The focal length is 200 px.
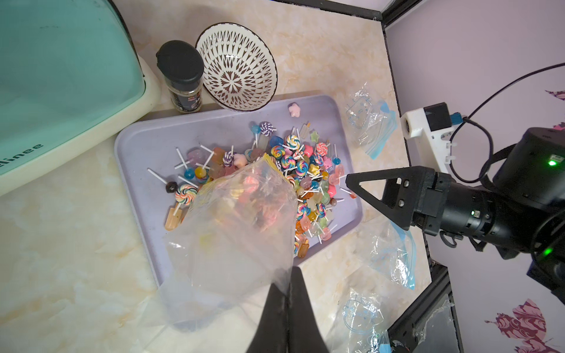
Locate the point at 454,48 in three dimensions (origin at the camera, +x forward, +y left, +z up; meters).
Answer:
(0.498, -0.432, 0.289)

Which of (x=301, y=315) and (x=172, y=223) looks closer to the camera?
(x=301, y=315)

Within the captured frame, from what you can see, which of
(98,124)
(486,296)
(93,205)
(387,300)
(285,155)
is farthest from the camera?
(486,296)

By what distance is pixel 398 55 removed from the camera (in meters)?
0.60

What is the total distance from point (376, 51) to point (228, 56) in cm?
41.1

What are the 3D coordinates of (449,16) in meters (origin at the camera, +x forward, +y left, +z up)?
(0.496, -0.419, 0.363)

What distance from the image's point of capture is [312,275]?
37.3 centimetres

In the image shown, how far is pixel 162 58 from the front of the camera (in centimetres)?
18.6

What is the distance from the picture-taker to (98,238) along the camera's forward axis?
0.764 feet

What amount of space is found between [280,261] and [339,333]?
0.42 metres

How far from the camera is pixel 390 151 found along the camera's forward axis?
20.13 inches

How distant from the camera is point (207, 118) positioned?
0.30 metres

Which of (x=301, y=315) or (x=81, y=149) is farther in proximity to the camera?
(x=81, y=149)

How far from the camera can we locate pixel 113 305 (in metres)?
0.23

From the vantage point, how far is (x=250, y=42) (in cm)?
29.4

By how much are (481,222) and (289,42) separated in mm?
392

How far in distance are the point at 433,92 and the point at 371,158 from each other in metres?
0.28

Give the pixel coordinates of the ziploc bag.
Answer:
(238, 232)
